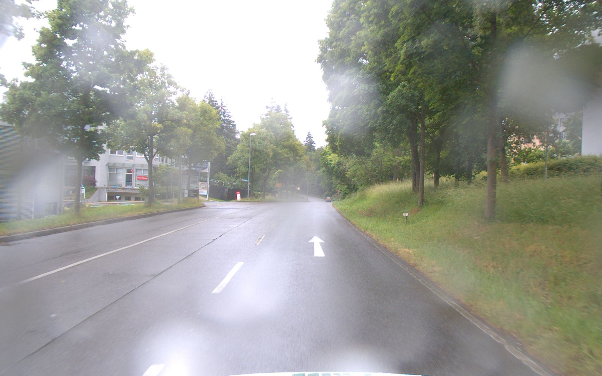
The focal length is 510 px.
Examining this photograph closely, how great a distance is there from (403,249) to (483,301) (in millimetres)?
5888

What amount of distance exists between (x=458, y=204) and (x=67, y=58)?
16.2 meters

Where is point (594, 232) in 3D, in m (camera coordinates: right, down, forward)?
(5.60, 0.89, 9.84)

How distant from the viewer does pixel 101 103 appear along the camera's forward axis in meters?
21.3

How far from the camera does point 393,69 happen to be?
16678 millimetres

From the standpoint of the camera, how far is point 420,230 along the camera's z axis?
59.2 ft

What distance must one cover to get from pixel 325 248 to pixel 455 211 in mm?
7795

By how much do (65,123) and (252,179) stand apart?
4995 cm

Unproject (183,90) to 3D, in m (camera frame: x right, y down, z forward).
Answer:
(-7.50, -5.51, 30.90)

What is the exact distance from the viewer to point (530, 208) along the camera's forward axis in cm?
1255

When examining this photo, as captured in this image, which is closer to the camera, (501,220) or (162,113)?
(501,220)

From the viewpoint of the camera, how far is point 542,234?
11.5m

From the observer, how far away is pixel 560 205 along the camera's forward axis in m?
12.2

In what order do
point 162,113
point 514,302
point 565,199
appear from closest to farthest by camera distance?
point 514,302 < point 565,199 < point 162,113

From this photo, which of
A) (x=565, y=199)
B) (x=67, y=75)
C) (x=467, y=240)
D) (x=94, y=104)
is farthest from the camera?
(x=94, y=104)

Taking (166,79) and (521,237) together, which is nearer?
(521,237)

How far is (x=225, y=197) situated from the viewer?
2838 inches

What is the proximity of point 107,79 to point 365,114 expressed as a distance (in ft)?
42.1

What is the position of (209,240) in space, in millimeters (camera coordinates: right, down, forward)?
(-2685, 1475, 14142)

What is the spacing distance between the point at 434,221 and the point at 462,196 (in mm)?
1382

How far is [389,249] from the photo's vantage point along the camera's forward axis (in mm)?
13393

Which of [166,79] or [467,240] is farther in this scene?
[166,79]

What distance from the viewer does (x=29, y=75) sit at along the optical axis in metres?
20.3
